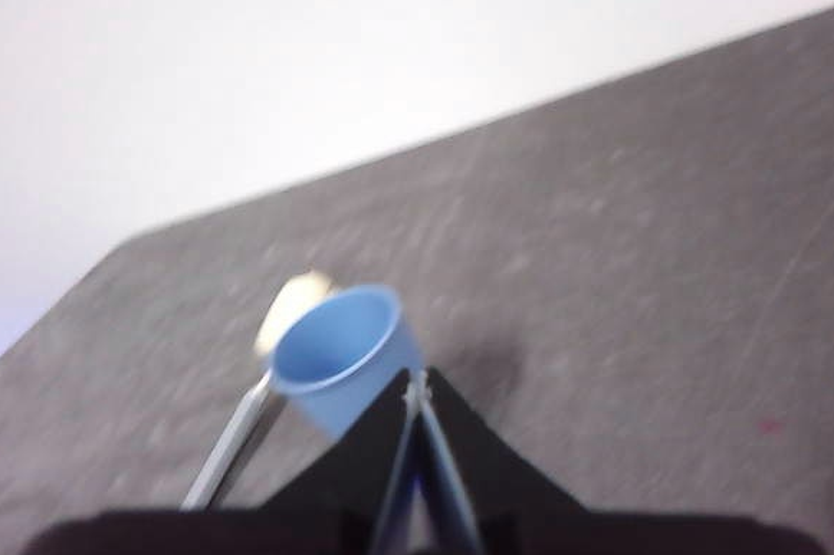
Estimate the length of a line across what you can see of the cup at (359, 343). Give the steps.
True size ≈ 7.5 cm
Edge pixels: (292, 400), (401, 308)
Size in the image = √((401 − 292)² + (400 − 308)²) = 143 px
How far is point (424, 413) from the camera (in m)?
0.107
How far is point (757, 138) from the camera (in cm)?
51.8
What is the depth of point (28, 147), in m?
1.006
